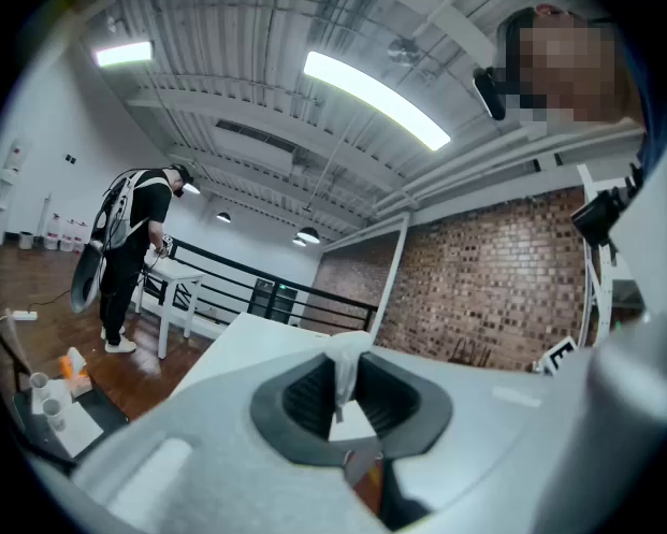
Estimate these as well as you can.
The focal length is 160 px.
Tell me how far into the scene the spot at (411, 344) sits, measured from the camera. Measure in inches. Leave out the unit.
64.5
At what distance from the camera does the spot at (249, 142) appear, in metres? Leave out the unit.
1.890
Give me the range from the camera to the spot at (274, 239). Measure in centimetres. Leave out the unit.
548.9
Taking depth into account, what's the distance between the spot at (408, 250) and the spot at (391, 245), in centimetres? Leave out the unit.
47.1
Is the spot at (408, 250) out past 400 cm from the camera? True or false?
false
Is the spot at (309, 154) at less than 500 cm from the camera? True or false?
true
